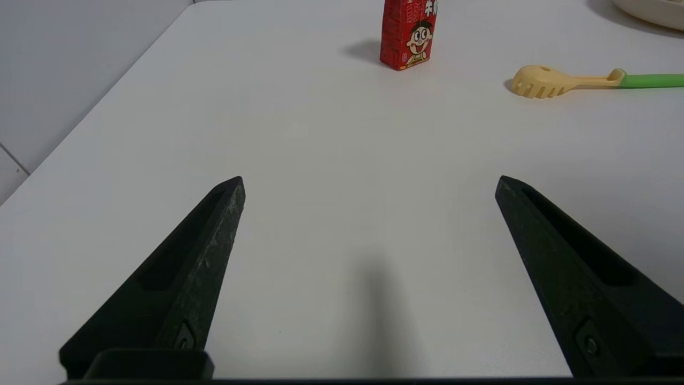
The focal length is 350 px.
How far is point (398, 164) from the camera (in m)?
0.261
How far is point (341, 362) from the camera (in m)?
0.166
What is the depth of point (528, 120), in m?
0.293
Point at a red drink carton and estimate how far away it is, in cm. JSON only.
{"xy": [409, 17], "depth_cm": 32.3}
